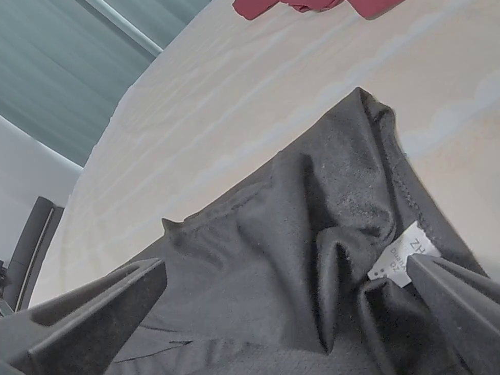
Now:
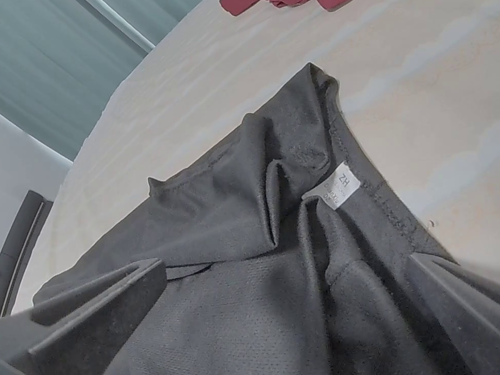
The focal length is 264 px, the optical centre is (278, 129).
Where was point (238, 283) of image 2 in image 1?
[289, 369]
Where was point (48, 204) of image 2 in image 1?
[58, 211]
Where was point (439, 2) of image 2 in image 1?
out of view
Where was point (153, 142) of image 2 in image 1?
[165, 162]
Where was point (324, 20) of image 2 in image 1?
[362, 29]
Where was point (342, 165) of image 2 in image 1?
[414, 228]
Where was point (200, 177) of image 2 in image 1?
[222, 219]
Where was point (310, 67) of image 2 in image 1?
[360, 93]
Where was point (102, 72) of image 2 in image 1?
[109, 77]
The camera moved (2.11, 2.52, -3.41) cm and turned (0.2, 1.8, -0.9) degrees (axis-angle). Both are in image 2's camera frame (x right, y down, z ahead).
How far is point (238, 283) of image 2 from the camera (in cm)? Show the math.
Match in image 1: (289, 369)
Lens distortion: too large to triangulate
Depth by eye ≈ 12.5 cm
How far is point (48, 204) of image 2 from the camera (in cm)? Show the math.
Match in image 1: (58, 211)
Lens distortion: too large to triangulate
Depth by eye ≈ 176.9 cm
